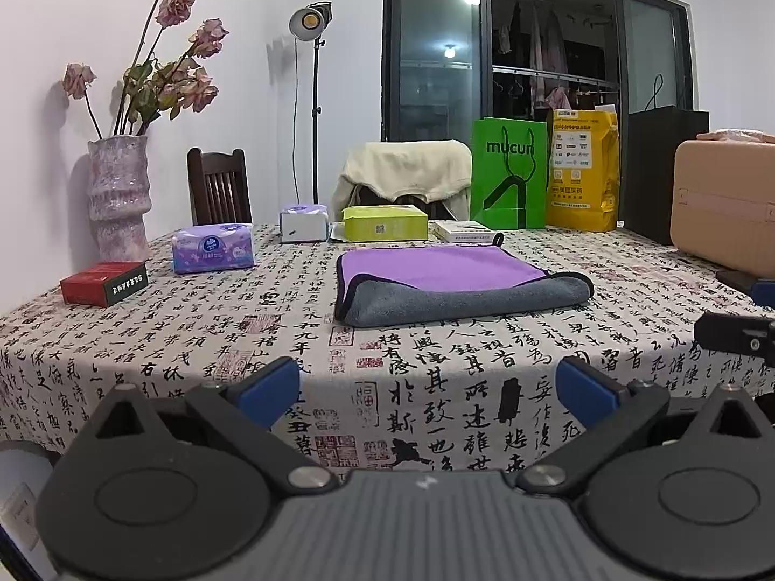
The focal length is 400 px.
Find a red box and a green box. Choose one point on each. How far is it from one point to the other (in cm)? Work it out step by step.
Red box: at (104, 283), depth ≈ 39.2 cm
Green box: at (385, 223), depth ≈ 79.0 cm
Offset in the image plane ≈ 34.7 cm
Depth offset = 79.0 - 39.2 = 39.8 cm
Total distance = sqrt(offset in the image plane^2 + depth offset^2) = sqrt(34.7^2 + 39.8^2) = 52.8 cm
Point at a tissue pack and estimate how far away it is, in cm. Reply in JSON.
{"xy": [213, 255], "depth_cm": 55.8}
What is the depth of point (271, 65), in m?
1.797
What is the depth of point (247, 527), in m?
0.043
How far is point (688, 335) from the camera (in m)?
0.351
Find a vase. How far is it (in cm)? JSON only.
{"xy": [117, 198], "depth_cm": 53.8}
